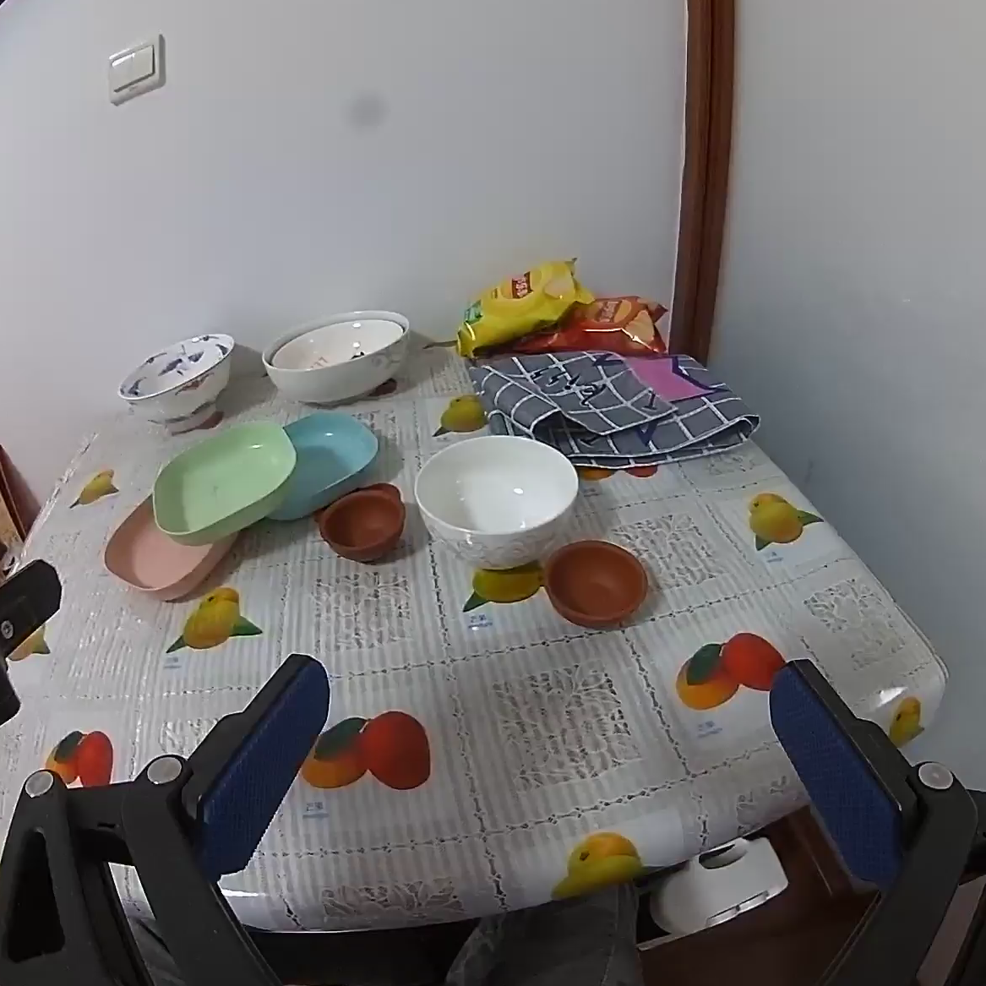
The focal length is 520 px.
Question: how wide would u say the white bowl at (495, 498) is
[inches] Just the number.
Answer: 4.7

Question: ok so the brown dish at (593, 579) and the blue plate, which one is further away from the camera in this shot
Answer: blue plate

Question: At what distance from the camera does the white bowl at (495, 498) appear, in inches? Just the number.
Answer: 17.0

